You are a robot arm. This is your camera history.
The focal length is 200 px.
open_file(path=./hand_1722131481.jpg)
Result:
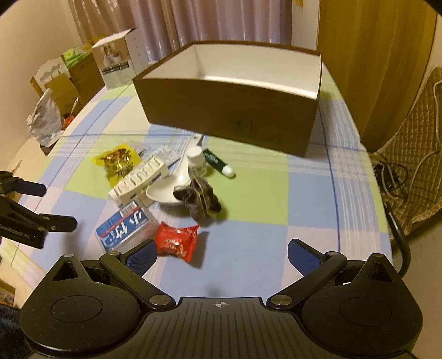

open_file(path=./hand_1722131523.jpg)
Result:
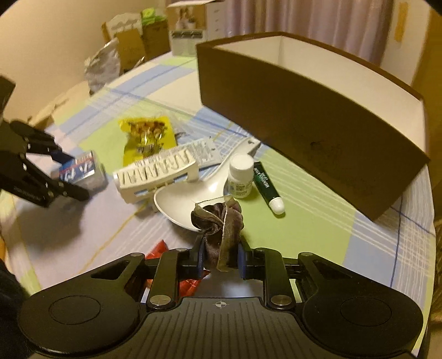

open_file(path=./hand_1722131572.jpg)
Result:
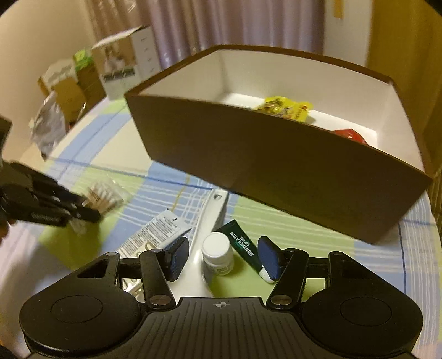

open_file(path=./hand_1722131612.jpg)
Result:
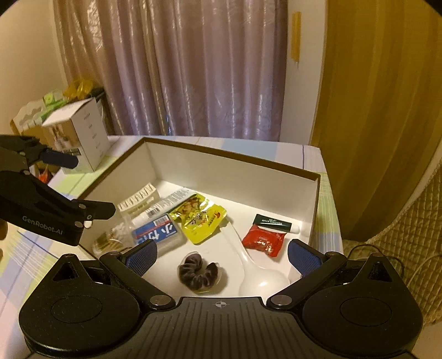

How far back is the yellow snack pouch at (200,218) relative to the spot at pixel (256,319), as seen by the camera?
Roughly 11.2 in
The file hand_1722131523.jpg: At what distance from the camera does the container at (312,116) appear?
Roughly 7.5 in
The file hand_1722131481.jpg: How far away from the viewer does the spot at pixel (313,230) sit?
Roughly 9.6 in
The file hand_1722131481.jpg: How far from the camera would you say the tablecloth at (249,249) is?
Roughly 9.6 in
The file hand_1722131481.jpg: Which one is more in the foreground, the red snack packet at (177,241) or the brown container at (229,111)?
The red snack packet
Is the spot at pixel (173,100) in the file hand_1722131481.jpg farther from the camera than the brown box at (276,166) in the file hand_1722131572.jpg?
Yep
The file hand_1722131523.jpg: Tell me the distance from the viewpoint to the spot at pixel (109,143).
Roughly 11.5 in
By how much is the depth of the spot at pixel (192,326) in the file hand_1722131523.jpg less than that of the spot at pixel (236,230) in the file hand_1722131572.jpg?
6.4 in
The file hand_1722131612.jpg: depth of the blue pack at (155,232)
Roughly 12.2 in
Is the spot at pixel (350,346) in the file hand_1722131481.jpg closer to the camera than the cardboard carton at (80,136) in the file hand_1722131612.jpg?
Yep
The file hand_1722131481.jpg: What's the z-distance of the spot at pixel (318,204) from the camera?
Roughly 10.4 in
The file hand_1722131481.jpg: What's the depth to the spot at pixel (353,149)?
Roughly 12.3 in
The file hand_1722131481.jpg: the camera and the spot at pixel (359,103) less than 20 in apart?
Nope
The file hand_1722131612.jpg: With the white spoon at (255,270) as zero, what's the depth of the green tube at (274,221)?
Roughly 2.0 in
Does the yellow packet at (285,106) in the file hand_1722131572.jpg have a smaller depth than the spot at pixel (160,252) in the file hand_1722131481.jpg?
Nope
